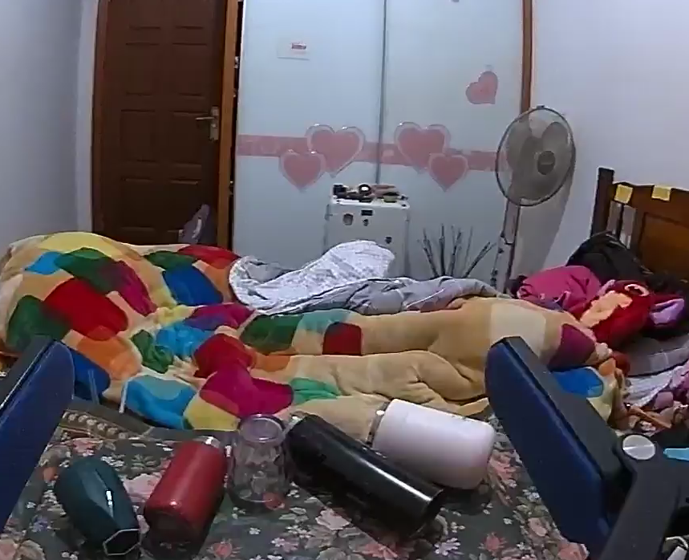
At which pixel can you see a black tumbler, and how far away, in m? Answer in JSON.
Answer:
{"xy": [363, 471], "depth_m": 0.501}

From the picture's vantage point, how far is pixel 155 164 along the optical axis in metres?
2.834

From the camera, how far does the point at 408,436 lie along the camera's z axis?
1.777ft

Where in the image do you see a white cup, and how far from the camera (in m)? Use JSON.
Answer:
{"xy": [435, 443], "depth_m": 0.532}

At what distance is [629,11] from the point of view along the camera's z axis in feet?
4.842

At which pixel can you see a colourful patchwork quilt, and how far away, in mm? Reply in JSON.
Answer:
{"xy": [199, 326], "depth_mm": 1067}

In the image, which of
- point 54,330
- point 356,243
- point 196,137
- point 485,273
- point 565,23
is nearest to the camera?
point 54,330

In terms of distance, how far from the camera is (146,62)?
2.632 metres

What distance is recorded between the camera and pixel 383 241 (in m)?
2.174

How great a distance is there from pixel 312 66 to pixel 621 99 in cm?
144.1

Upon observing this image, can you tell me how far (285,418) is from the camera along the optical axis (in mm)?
781

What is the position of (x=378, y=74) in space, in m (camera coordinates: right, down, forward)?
(0.183, -0.997, 2.271)

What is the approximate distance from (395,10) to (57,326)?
6.973 feet

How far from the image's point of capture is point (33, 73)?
1.968 metres

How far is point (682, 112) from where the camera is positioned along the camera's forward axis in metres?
1.300

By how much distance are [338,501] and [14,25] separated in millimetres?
2356

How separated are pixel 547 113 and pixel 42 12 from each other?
254.0 centimetres

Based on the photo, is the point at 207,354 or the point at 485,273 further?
the point at 485,273

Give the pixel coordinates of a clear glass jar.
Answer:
[257, 459]

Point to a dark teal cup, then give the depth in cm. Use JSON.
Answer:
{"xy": [99, 503], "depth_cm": 39.7}

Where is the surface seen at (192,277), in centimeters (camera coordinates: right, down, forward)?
(-39.1, 0.0, 124.2)

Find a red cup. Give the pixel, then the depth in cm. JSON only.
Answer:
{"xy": [187, 491], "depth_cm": 44.8}

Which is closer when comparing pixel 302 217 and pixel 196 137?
pixel 302 217
